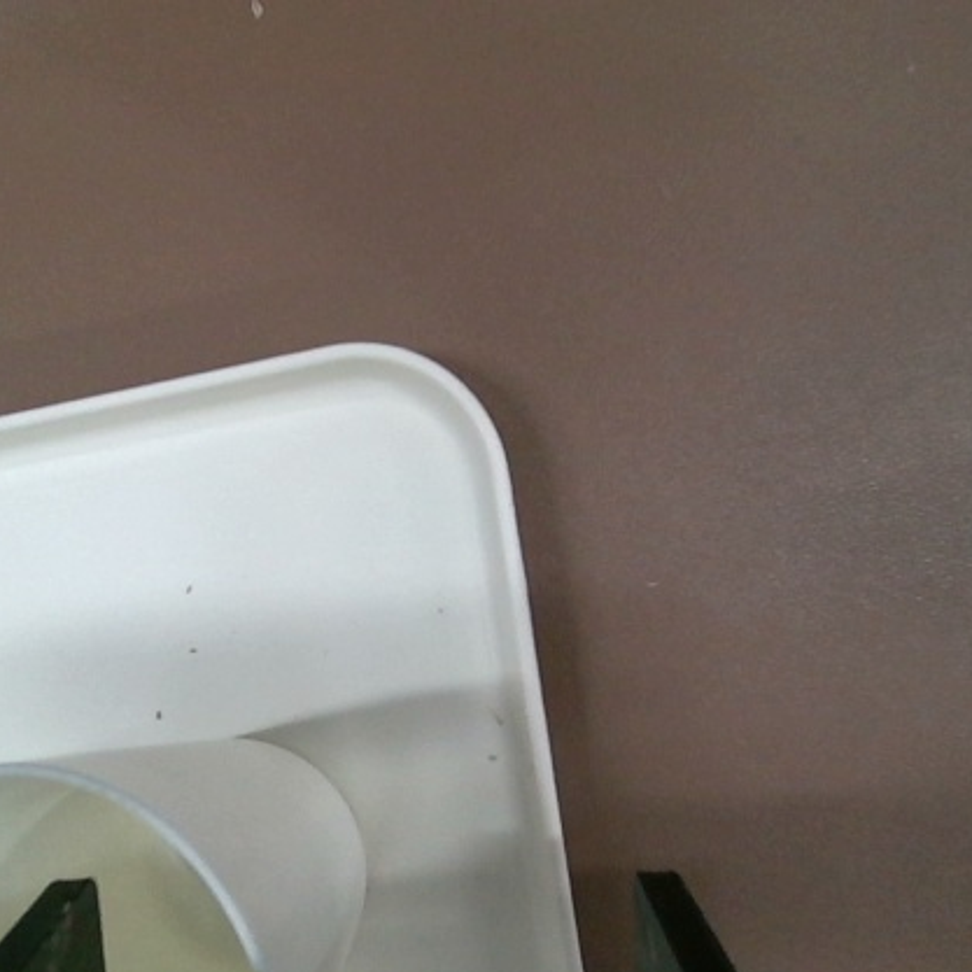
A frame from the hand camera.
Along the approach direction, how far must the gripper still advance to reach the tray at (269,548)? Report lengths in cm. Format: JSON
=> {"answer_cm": 4.8}
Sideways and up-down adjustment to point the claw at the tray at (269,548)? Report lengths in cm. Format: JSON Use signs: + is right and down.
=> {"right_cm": -2.5, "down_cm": -5.8}
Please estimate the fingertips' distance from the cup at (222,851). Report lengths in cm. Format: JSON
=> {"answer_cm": 4.0}
